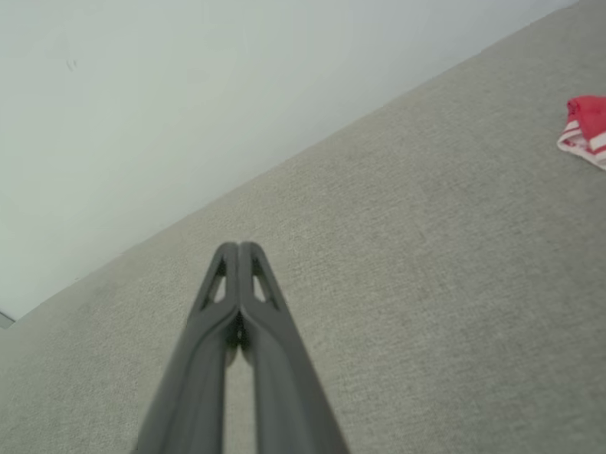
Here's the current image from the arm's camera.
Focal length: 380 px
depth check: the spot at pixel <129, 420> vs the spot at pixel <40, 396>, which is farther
the spot at pixel <40, 396>
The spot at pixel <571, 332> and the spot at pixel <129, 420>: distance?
28.7 cm
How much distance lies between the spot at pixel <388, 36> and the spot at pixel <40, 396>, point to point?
63.6 cm
